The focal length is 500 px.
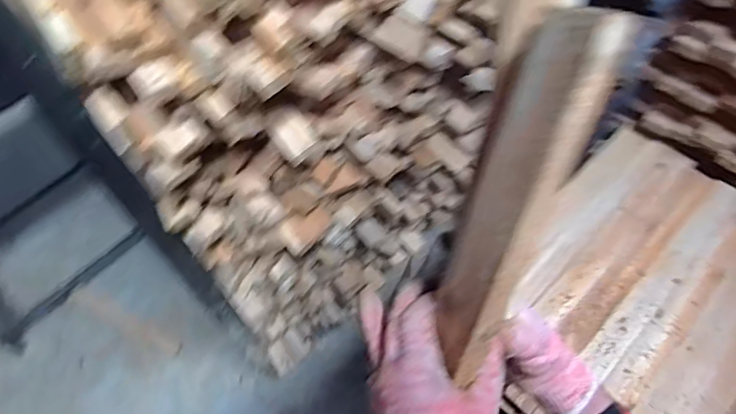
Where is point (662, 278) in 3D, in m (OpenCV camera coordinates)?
(0.422, 0.103, 0.704)

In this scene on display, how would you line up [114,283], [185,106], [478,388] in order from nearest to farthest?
[478,388] → [185,106] → [114,283]

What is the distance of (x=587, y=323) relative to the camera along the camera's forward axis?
67.8 centimetres

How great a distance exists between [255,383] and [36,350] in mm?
753

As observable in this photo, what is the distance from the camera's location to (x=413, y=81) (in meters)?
0.809

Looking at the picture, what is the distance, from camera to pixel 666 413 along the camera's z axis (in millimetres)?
603

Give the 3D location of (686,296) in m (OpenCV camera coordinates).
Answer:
(0.442, 0.124, 0.682)

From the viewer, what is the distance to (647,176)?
0.832 meters

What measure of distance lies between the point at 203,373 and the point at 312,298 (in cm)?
63.4

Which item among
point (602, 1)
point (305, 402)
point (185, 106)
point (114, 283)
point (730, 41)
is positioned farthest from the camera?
point (114, 283)

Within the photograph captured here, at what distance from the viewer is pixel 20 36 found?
0.497 m

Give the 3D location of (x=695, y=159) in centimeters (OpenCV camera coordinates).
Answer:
(53.5, -7.8, 80.1)

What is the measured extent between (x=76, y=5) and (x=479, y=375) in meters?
0.545

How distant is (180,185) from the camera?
66.8 cm

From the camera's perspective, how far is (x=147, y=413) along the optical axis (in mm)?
1457

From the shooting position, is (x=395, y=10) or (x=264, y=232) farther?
(x=264, y=232)

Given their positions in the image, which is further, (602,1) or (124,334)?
(124,334)

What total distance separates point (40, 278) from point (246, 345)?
0.932 metres

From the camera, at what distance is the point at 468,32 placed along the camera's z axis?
0.789 m

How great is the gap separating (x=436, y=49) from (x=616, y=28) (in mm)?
542

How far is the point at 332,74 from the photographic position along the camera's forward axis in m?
0.674

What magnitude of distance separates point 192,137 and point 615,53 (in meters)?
0.479

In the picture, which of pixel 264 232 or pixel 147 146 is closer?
pixel 147 146
